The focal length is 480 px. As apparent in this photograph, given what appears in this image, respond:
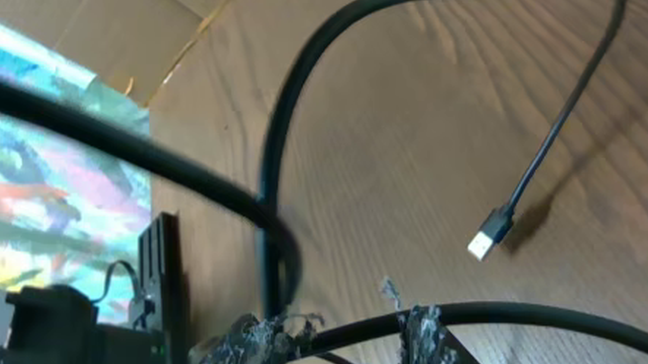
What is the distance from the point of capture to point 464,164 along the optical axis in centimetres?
34.1

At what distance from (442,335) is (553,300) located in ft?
0.707

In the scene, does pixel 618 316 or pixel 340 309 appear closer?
pixel 618 316

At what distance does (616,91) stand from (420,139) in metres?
0.139

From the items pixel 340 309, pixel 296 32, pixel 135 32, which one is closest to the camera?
pixel 340 309

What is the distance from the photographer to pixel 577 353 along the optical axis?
0.804 ft

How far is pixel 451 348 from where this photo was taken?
0.250ft

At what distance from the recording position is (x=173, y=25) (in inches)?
32.26

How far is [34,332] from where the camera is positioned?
394 millimetres

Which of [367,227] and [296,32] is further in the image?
[296,32]

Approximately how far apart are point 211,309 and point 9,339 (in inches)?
7.13

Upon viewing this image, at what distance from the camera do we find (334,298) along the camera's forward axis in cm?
37.9

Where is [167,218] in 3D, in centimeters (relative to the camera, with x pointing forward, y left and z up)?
(62.3, 20.6, -4.8)

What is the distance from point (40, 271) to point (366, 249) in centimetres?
106.9

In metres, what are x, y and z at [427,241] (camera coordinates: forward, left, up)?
(0.337, -0.074, -0.043)

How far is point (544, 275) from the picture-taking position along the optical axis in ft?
0.892

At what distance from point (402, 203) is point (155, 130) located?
0.587 meters

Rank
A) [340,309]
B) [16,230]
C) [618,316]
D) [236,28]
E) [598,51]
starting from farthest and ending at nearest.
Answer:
[16,230], [236,28], [340,309], [598,51], [618,316]

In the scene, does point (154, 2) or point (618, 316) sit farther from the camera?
point (154, 2)

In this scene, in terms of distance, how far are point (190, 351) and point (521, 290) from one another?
1.151 ft

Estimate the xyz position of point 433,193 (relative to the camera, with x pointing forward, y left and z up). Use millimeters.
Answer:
(350, -81, -9)

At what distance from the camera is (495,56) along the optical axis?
359mm

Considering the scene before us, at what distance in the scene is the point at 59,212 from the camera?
3.433ft
